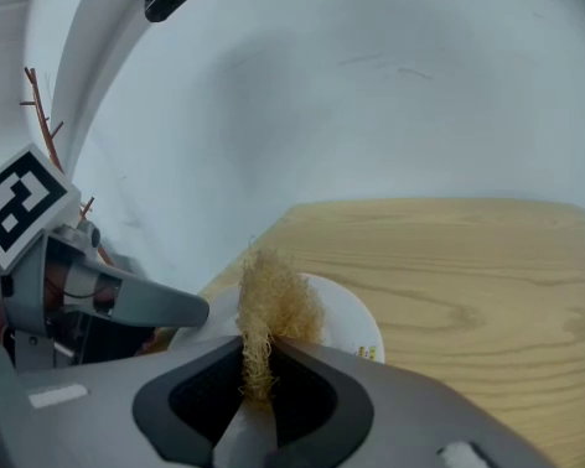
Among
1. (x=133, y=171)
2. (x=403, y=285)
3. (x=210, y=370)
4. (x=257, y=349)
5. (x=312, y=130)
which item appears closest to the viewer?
(x=210, y=370)

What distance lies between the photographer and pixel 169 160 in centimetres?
42.5

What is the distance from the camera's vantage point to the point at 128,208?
0.636 meters

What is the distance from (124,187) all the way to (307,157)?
75.9 centimetres

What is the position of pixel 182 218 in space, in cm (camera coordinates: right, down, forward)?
(-34.2, -5.3, 52.5)

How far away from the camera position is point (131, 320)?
8.5 cm

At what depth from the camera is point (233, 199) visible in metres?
0.427

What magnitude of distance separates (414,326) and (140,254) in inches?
43.95

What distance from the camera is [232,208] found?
441 millimetres

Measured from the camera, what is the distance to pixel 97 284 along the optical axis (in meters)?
0.072

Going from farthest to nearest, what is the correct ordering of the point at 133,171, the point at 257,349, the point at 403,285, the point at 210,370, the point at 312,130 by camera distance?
1. the point at 133,171
2. the point at 312,130
3. the point at 403,285
4. the point at 257,349
5. the point at 210,370

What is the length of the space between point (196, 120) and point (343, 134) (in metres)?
0.309

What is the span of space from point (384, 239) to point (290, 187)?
0.210 metres

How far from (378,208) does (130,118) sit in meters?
0.687

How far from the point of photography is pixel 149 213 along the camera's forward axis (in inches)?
23.12

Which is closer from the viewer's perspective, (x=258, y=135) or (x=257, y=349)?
(x=257, y=349)

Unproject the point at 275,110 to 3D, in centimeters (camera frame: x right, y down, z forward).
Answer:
(-2.3, -21.7, 29.9)

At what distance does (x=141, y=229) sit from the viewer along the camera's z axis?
2.182 feet

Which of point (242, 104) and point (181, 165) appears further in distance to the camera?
point (181, 165)

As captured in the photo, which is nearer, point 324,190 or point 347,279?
point 347,279

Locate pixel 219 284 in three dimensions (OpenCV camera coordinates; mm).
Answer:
(-90, 63, 218)

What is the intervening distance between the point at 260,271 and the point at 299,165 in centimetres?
27.5

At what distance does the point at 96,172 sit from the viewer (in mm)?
626
